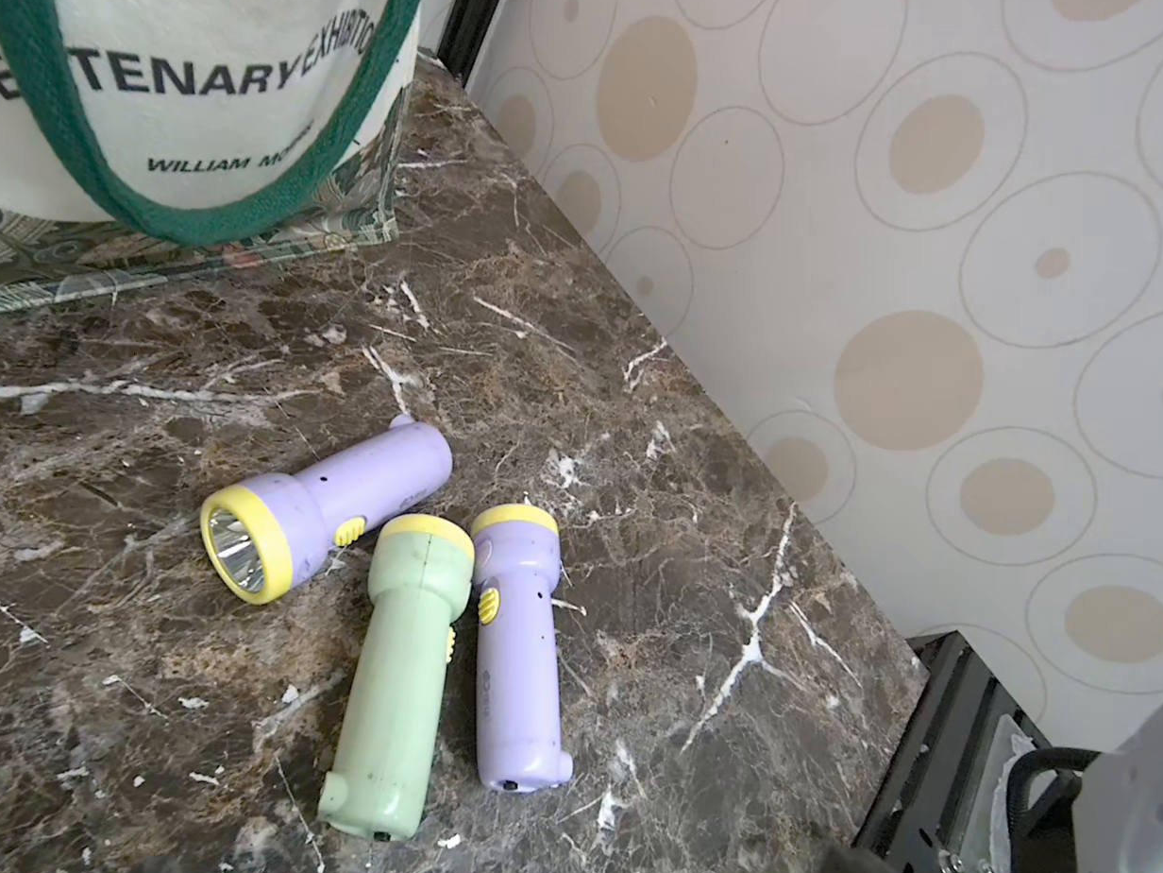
**For my lab report, what is the width of the lilac flashlight near column 514, row 641 (centimetres)?**
approximately 3.5 cm

**Looking at this picture, how long is the lilac flashlight near column 514, row 641 (centimetres)?**
approximately 12.2 cm

**the depth at the pale green flashlight near column 396, row 680 (centimetres)?**
approximately 24.7 cm

**How far is the lilac flashlight near column 514, row 641 from me, looking through this camera (centimetres)?**
approximately 28.2 cm

**Using depth, how far is the pale green flashlight near column 396, row 680 from the lilac flashlight near column 514, row 641 (centimetres)?**
approximately 5.9 cm

